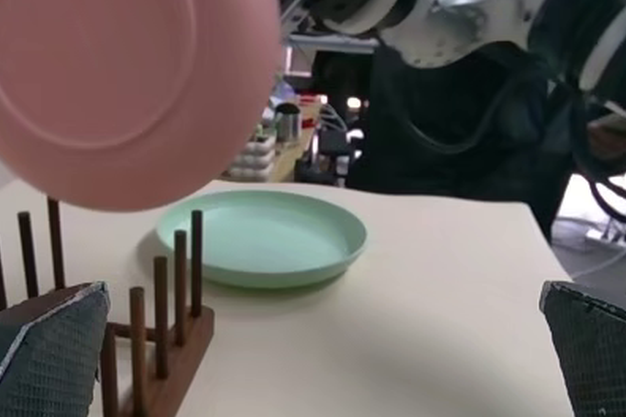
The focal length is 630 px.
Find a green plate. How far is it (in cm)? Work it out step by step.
Location: (266, 239)
Opposite edges: (160, 239), (365, 239)
Size in the image = 365 - 160 = 205 px
Actual size ~ 18.8 cm
Distance from the camera = focal length * actual size / size in the image = 630 * 18.8 / 205 = 57.8 cm
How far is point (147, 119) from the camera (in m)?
0.311
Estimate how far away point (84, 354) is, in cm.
9.2
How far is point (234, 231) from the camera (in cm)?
61.9
